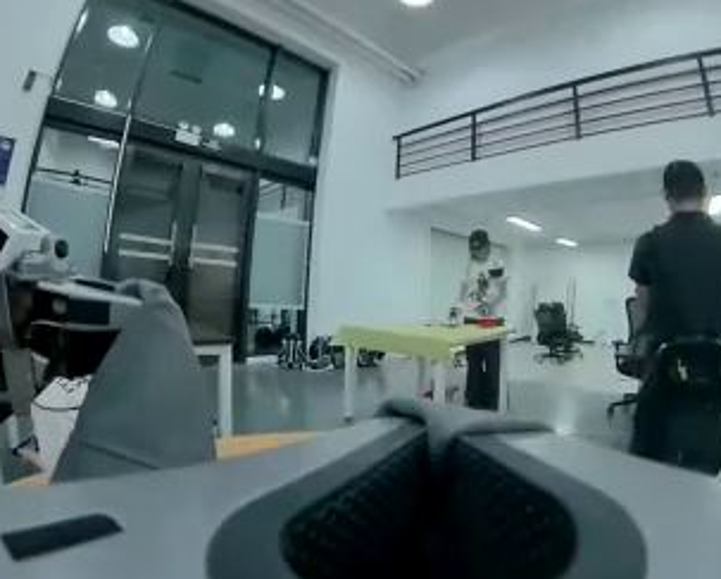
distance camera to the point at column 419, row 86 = 551.9 cm
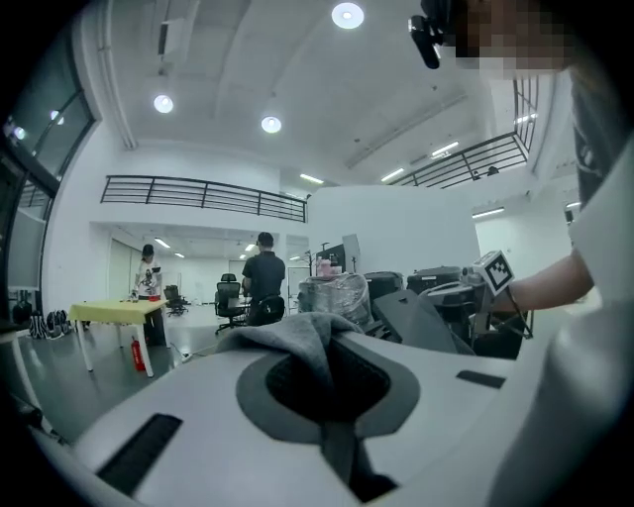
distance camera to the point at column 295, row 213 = 484.9 cm
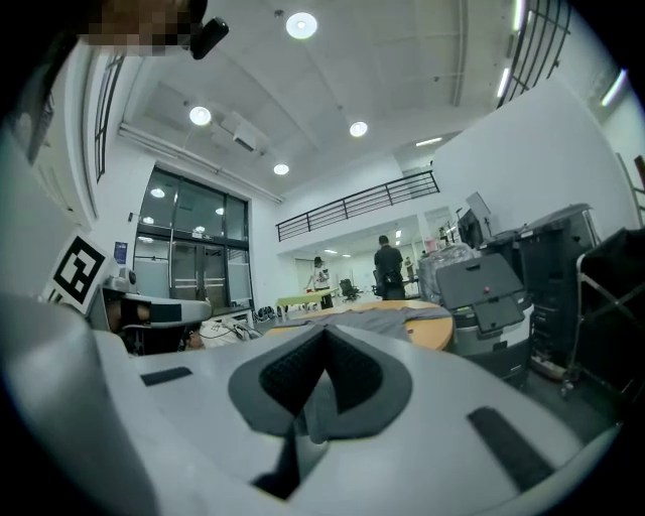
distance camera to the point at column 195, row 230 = 365.8 cm
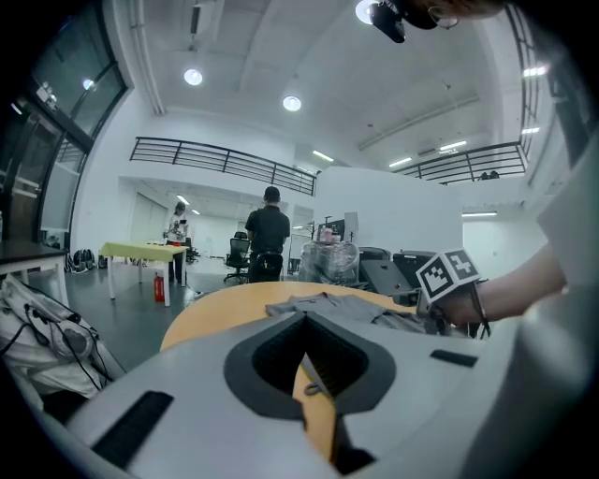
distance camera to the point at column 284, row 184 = 454.6 cm
